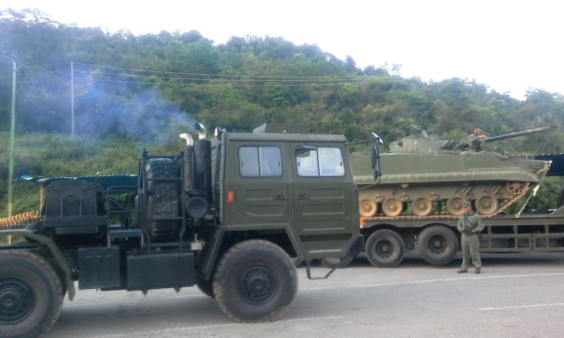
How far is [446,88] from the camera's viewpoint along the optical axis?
45.1 m

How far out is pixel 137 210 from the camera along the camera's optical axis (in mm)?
8242

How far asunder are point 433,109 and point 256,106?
1438 cm

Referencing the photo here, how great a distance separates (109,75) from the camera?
30082mm

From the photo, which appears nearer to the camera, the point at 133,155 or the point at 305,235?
the point at 305,235

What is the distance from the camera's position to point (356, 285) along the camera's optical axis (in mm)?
11515

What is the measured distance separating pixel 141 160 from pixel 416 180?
830cm

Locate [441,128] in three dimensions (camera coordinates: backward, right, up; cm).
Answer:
(-3496, 944, 237)

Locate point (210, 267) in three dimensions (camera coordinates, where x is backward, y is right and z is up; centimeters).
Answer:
(-810, -97, -134)

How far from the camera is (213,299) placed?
9815 mm

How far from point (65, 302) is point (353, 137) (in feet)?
71.5

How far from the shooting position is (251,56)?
39295 mm

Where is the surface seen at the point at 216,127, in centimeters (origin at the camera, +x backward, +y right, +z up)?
(-887, -98, 61)

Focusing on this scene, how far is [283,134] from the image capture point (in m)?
8.68

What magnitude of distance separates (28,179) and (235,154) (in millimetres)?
2963

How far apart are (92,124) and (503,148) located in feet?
63.7

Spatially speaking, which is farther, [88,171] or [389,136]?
[389,136]

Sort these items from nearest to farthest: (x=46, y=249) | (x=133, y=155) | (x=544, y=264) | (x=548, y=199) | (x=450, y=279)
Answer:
(x=46, y=249) < (x=450, y=279) < (x=544, y=264) < (x=548, y=199) < (x=133, y=155)

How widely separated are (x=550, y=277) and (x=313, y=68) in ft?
99.2

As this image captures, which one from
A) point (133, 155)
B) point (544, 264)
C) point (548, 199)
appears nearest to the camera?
point (544, 264)

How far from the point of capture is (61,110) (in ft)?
94.9

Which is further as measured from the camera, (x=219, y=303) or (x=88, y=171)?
(x=88, y=171)

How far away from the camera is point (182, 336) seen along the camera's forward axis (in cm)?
748
